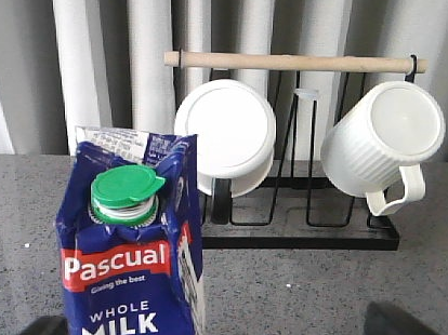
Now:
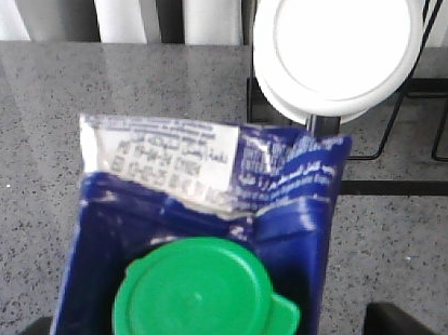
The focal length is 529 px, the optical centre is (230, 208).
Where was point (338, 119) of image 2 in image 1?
[229, 181]
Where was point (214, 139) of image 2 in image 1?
[137, 136]
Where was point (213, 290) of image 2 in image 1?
[132, 177]
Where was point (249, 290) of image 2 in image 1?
[147, 176]
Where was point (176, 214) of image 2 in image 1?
[119, 161]
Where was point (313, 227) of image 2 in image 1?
[177, 162]
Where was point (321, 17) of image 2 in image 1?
[215, 119]
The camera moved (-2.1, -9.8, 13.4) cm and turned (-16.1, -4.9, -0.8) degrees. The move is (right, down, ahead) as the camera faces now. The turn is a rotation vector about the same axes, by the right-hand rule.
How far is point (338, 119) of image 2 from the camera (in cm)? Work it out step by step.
In image 1: (229, 181)
Lens distortion: small
Corrected for the turn = (229, 181) rotated by (16.1, 4.9, 0.8) degrees = (277, 25)
Disparity in y = 25 - 119 = -94 px
Pixels from centre = 25 - 208 = -183 px
Depth = (focal length × move down - pixels from centre × move ahead) / disparity = (529 × (-9.8) - (-183) × 13.4) / (-94) = (-5184.2 - (-2452.2)) / (-94) = -2732 / (-94) = 29.1 cm
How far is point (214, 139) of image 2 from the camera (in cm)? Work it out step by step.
In image 1: (137, 136)
Lens distortion: small
Corrected for the turn = (137, 136) rotated by (16.1, 4.9, 0.8) degrees = (180, -25)
Disparity in y = -25 - 139 = -164 px
Pixels from centre = -25 - 208 = -233 px
Depth = (focal length × move down - pixels from centre × move ahead) / disparity = (529 × (-9.8) - (-233) × 13.4) / (-164) = (-5184.2 - (-3122.2)) / (-164) = -2062 / (-164) = 12.6 cm
